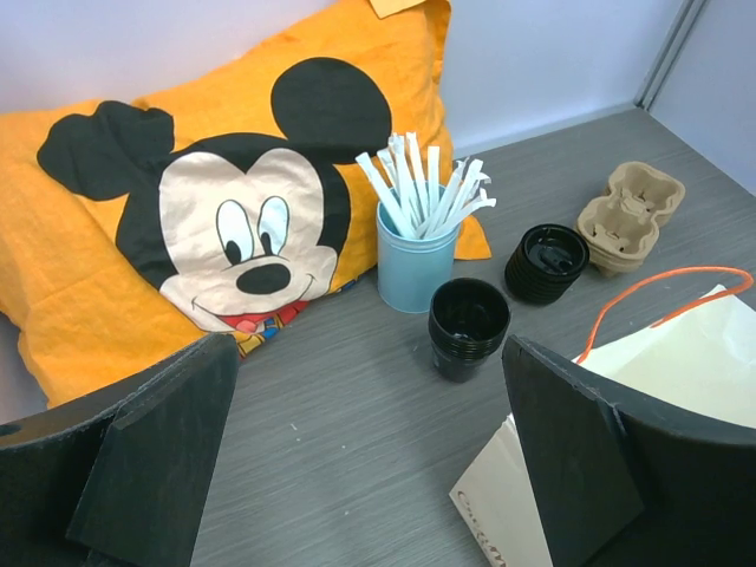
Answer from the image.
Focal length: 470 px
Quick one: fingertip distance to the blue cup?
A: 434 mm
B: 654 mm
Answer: A
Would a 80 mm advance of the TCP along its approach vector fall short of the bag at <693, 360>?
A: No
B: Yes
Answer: B
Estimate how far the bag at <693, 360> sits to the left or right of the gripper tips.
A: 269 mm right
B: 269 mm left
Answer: A
